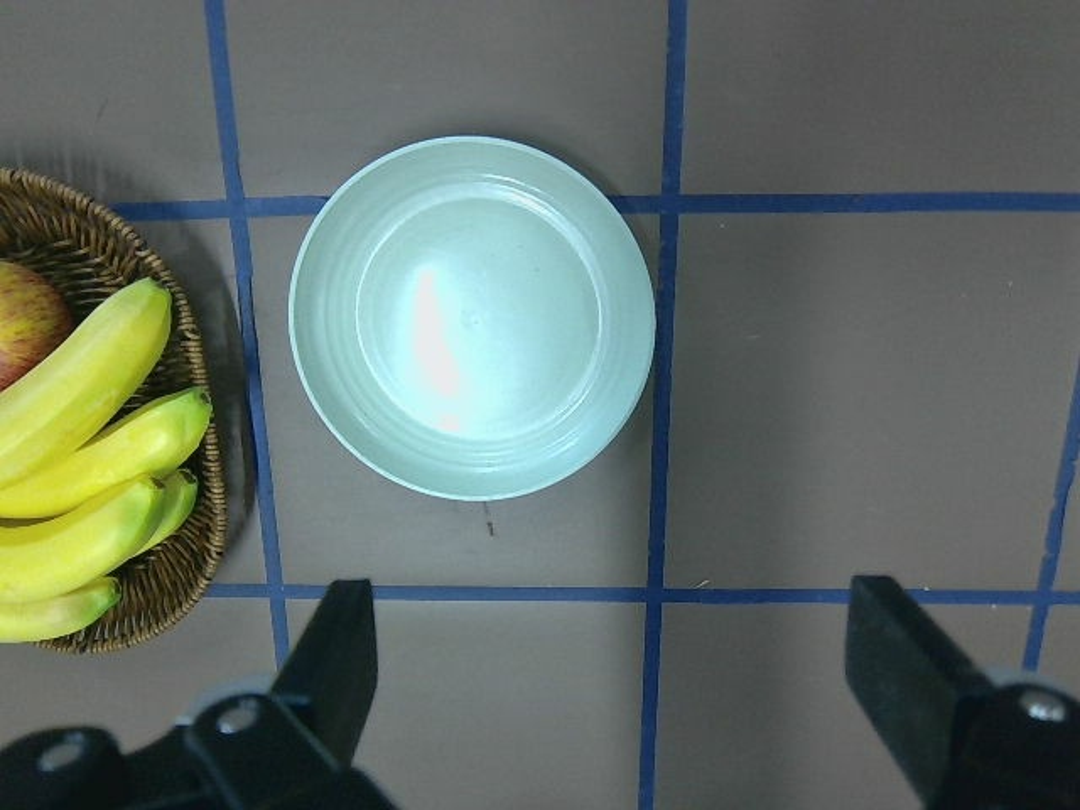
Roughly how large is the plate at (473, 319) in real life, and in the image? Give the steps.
True span ~ 19.8 cm
Edge pixels: (289, 318), (655, 318)
Span in the image = 655 - 289 = 366 px
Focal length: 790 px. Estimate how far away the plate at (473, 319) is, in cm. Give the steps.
Distance from the camera = focal length * true span / span in the image = 790 * 19.8 / 366 = 42.7 cm
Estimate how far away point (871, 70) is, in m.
0.408
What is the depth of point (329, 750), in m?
0.112
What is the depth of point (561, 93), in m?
0.416
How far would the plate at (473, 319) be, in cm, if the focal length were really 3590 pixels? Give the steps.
Distance from the camera = focal length * true span / span in the image = 3590 * 19.8 / 366 = 194.2 cm
